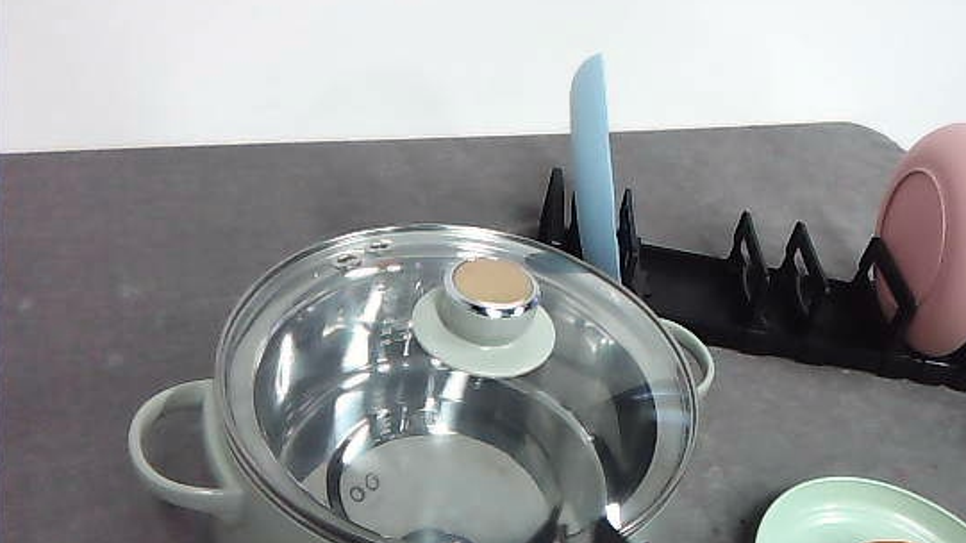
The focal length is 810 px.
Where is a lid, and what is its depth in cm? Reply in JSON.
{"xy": [416, 322], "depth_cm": 38.9}
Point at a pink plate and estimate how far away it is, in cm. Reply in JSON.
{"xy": [941, 224], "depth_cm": 65.9}
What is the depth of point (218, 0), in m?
0.687
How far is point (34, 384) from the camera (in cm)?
52.2
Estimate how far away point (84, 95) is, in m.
0.689
